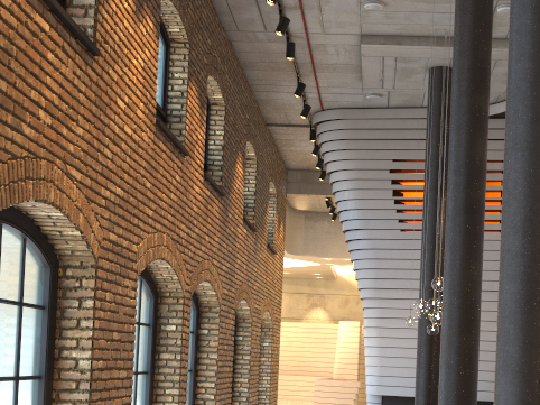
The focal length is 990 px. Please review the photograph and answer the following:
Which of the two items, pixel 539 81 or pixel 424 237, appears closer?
pixel 539 81

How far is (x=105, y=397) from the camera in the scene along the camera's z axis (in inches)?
339

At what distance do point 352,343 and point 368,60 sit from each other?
19136mm

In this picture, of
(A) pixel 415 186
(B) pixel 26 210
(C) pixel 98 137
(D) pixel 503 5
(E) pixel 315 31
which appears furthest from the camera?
(A) pixel 415 186

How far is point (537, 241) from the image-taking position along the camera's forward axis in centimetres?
500

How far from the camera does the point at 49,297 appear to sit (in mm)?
8136

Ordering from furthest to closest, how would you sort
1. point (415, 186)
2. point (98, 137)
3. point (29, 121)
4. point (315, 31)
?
point (415, 186) > point (315, 31) > point (98, 137) > point (29, 121)

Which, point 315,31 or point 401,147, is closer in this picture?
point 315,31

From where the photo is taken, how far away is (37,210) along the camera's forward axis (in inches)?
292

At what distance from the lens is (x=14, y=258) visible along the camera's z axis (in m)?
7.50

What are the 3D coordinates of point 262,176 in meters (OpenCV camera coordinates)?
(-0.13, -0.49, 19.65)

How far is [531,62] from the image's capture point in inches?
204

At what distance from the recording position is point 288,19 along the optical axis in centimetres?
1355

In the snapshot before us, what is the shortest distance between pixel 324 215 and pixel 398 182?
12760mm

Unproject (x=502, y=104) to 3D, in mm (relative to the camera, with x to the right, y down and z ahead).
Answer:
(4048, -1684, 17361)

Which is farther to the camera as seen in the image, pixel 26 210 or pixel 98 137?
pixel 98 137

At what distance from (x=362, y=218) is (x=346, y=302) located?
67.9 feet

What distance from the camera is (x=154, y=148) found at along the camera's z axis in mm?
10326

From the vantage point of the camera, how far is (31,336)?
787 cm

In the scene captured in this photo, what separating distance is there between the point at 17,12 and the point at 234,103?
30.5ft

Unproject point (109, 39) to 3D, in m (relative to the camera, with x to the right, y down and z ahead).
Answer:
(-1.34, -1.34, 8.64)

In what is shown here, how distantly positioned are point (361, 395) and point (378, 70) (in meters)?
22.6

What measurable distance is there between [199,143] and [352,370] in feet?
69.5
